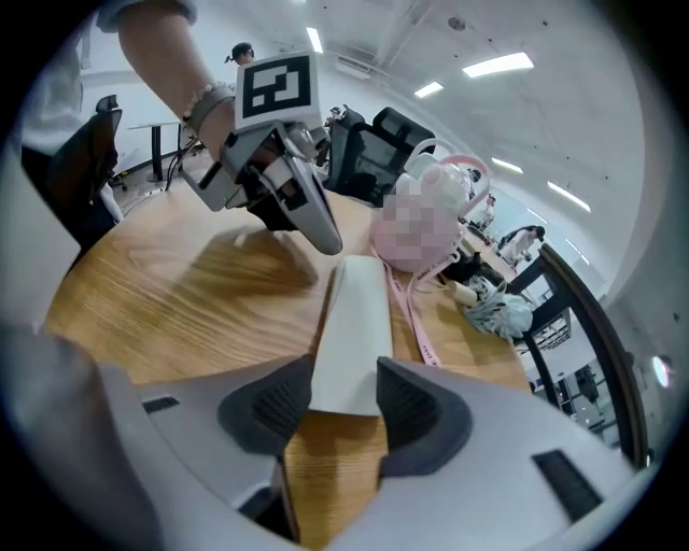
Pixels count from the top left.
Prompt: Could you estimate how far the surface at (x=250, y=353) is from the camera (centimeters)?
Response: It's 10.3 centimeters away.

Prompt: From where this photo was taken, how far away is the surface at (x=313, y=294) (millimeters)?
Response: Close to 165 millimeters.

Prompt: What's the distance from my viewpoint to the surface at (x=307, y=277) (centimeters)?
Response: 17.7 centimeters, roughly.

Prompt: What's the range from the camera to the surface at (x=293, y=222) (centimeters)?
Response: Around 14.2 centimeters.

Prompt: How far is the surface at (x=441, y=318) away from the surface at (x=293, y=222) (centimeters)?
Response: I'd say 24.6 centimeters.

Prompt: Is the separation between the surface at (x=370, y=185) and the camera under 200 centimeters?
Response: yes

